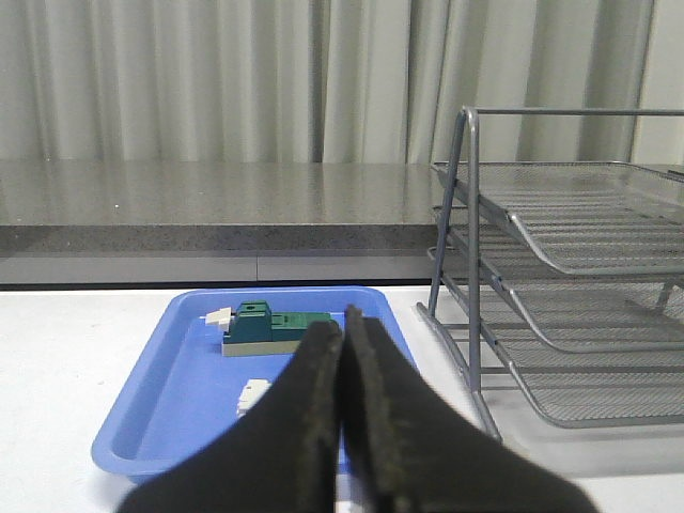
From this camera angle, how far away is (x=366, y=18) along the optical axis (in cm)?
115.2

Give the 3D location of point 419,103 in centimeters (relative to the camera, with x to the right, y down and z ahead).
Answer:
(18.1, -30.7, 124.5)

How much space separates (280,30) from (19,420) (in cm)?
93.3

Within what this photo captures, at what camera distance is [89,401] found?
0.485m

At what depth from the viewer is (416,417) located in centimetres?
7.5

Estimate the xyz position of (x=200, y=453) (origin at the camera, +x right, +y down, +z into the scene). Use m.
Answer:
(-0.018, 0.029, 0.068)

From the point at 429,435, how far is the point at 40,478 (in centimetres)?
42.8

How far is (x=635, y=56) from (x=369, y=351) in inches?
57.45

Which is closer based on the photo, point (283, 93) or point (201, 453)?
point (201, 453)

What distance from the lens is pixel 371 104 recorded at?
3.947ft

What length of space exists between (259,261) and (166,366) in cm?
25.1

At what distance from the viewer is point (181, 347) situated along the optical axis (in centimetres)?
57.2

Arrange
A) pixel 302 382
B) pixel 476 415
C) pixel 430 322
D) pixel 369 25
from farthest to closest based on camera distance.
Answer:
1. pixel 369 25
2. pixel 430 322
3. pixel 476 415
4. pixel 302 382

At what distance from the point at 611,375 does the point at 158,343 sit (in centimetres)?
44.8

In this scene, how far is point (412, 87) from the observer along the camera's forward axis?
1.243m

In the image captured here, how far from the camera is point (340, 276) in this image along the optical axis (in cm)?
76.9

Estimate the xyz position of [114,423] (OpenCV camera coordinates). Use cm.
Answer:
(-17.5, 14.6, 40.5)

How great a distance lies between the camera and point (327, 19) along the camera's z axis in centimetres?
115.3

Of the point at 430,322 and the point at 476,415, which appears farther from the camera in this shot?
the point at 430,322

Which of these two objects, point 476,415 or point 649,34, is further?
point 649,34

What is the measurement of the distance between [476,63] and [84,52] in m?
0.878

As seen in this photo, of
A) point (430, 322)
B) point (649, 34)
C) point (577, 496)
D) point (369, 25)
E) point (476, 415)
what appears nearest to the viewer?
point (577, 496)

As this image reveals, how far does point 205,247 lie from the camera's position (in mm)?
734
